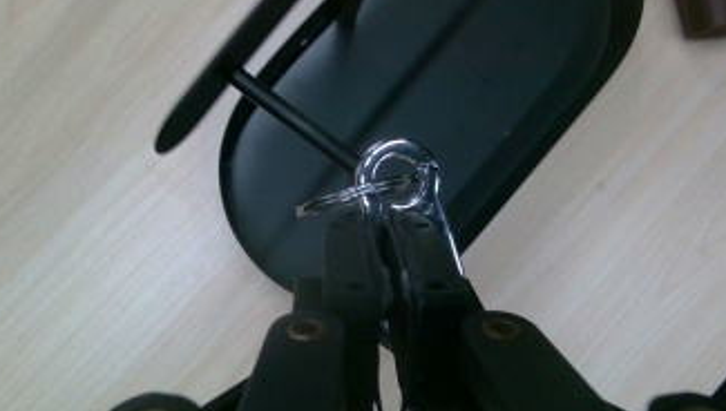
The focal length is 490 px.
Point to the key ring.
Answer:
[398,182]

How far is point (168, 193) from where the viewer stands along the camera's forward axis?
28.2cm

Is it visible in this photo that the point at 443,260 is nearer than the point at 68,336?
Yes

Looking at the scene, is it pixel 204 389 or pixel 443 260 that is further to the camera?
pixel 204 389

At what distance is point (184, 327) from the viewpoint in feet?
0.93

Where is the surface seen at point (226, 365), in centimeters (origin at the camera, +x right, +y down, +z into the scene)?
(-8.3, 9.7, 28.5)

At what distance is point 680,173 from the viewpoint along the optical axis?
0.33 m

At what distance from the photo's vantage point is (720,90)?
0.34m

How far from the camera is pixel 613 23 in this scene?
0.33 meters

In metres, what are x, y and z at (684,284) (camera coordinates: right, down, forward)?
(0.211, 0.053, 0.330)

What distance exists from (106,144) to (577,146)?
293mm

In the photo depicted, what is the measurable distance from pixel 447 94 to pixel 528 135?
0.189ft

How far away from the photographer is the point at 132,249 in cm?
27.8

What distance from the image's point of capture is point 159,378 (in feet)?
0.92

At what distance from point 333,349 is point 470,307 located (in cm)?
2.6

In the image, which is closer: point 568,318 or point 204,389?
point 204,389

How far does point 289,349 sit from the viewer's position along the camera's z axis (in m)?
0.07

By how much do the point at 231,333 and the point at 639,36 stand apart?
0.32 metres
